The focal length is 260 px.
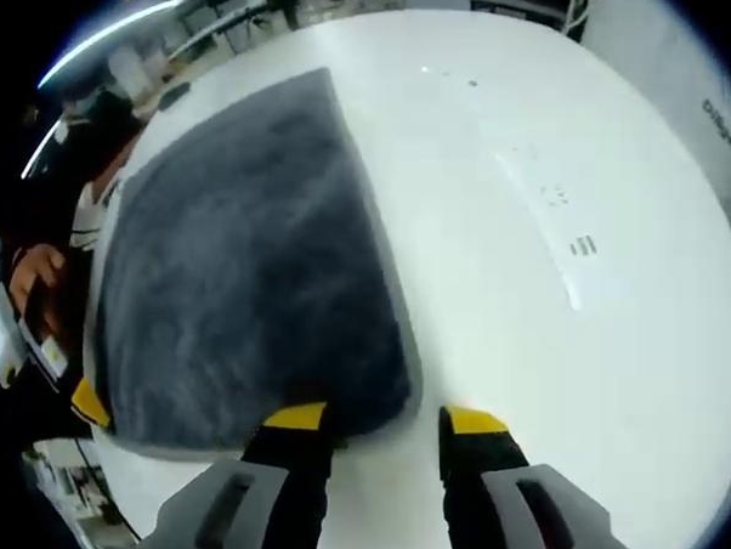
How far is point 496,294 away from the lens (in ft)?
0.448

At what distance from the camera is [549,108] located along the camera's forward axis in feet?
0.618

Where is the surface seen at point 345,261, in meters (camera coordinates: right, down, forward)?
(-0.011, -0.007, 0.147)

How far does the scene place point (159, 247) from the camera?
0.600 feet

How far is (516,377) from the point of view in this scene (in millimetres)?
119

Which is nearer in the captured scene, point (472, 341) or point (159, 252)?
point (472, 341)

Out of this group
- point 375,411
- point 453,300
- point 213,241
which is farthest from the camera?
point 213,241

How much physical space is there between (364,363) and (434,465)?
0.237ft

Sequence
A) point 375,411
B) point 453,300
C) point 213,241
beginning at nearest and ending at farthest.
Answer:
point 375,411
point 453,300
point 213,241

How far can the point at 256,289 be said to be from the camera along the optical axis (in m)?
0.150

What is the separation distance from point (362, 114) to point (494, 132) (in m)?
0.119

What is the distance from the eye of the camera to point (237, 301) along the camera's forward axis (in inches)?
5.87

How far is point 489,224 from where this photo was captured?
152 millimetres

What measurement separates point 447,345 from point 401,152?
0.143 metres

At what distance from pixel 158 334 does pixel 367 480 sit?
0.186m

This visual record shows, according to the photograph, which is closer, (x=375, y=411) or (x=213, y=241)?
(x=375, y=411)

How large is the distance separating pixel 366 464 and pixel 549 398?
0.114 metres

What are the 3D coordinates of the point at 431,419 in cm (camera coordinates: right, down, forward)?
(3.5, 7.7, 11.9)

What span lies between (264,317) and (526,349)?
154mm

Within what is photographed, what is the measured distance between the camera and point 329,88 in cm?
22.9

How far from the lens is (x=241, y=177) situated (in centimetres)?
18.8

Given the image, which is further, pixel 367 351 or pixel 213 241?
pixel 213 241

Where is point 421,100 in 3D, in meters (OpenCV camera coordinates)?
(0.052, -0.171, 0.206)
